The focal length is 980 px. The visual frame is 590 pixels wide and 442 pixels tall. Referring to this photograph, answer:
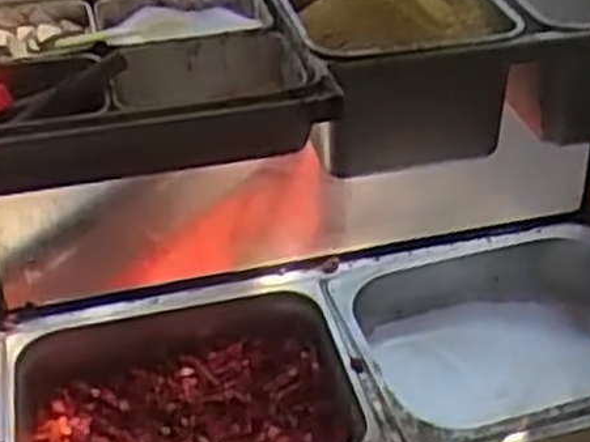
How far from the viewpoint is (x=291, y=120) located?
674 mm

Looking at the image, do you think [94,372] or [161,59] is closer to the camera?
[161,59]

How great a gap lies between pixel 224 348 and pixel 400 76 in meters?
0.381

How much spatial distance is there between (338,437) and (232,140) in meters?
0.383

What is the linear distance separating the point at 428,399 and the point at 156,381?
0.265 metres

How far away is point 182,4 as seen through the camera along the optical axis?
0.830m

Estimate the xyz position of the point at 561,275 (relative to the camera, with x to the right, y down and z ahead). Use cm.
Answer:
(28.9, 5.9, 104.7)

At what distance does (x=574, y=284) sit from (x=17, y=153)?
0.641 m

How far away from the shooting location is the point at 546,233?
1.069 metres

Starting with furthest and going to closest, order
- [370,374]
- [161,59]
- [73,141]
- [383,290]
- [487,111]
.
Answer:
[383,290] > [370,374] > [487,111] > [161,59] > [73,141]

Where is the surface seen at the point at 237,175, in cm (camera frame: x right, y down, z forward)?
(-7.0, -5.5, 121.5)

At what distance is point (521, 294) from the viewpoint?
1045 mm

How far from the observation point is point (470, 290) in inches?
40.97

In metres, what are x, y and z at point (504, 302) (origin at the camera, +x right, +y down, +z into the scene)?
(0.224, 0.088, 1.040)

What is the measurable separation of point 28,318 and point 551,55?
539 mm

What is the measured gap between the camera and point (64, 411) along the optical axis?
0.926 meters

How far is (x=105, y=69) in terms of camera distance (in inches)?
26.29

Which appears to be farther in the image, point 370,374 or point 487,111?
point 370,374

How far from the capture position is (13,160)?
0.634 m

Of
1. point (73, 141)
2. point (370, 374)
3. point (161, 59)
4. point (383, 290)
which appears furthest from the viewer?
point (383, 290)

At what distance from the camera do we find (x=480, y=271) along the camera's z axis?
41.20 inches

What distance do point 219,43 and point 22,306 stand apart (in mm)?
360

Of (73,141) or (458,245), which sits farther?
(458,245)
